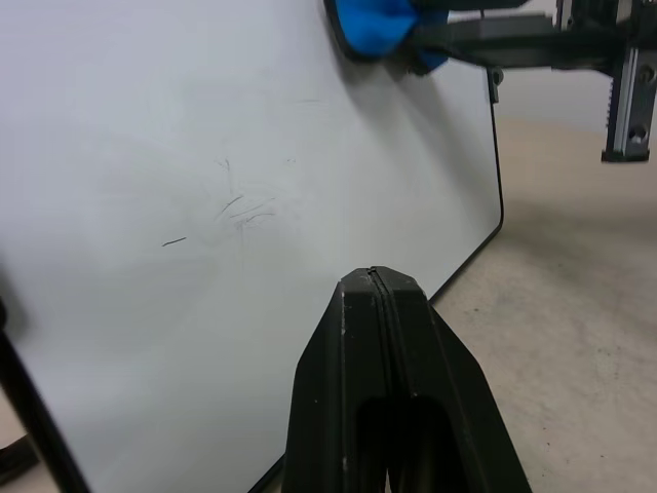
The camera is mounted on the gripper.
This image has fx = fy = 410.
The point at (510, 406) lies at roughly 17 cm from the camera.
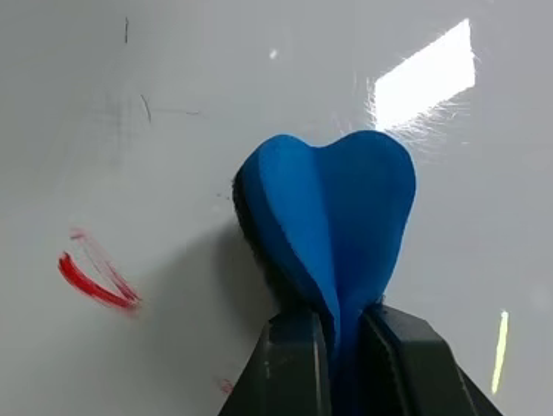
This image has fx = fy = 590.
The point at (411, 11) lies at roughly 15 cm from the camera.
